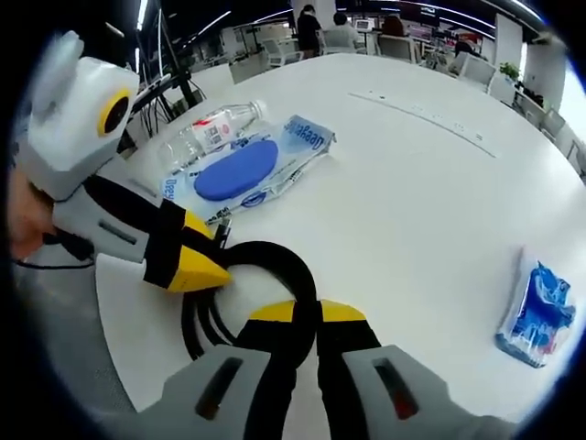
Operator: Give me the range from the camera to the surface at <167, 194>.
[A] 11.8 centimetres [B] 7.3 centimetres [C] 19.3 centimetres [D] 4.5 centimetres
Robot: C
Operator: Give me the range from the camera to the surface at <415, 263>.
[A] 3.0 centimetres [B] 6.2 centimetres [C] 12.5 centimetres
Robot: C
Operator: Give me the range from the camera to the surface at <200, 117>.
[A] 39.4 centimetres [B] 61.4 centimetres [C] 95.7 centimetres
Robot: A
Operator: Give me the range from the camera to the surface at <334, 228>.
[A] 50.4 centimetres [B] 34.1 centimetres [C] 15.6 centimetres [D] 23.0 centimetres
Robot: C
